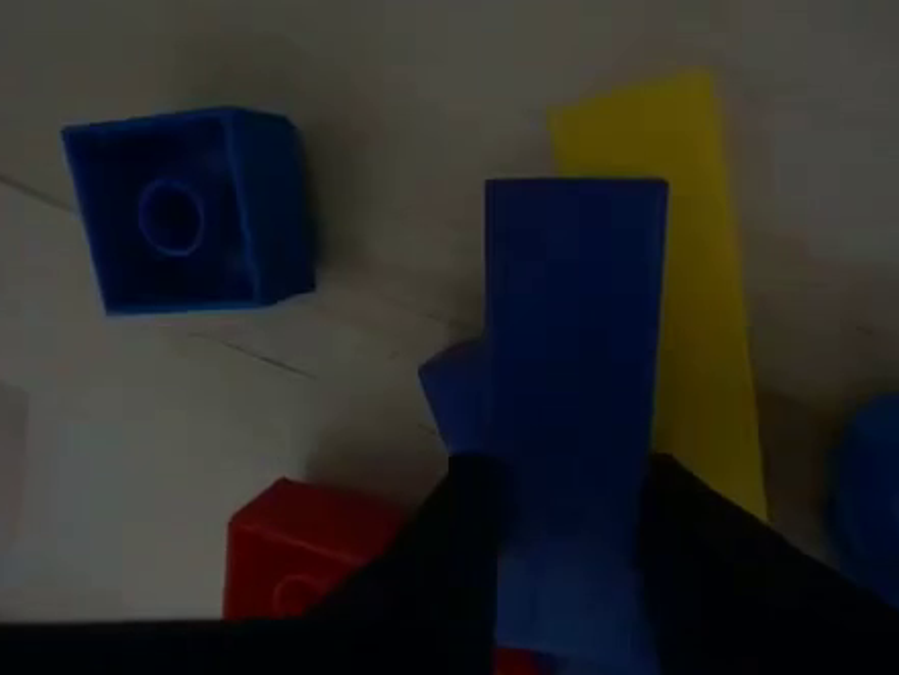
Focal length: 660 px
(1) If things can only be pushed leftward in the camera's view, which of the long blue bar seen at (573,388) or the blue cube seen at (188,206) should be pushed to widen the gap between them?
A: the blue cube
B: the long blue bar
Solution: A
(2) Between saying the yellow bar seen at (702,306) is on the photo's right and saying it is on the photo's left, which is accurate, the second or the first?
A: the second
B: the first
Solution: B
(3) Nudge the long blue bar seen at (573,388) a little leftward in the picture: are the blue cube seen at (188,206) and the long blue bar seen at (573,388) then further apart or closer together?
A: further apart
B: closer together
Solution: B
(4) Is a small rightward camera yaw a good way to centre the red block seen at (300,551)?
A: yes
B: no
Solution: B
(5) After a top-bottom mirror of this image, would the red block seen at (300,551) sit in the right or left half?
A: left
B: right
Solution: A
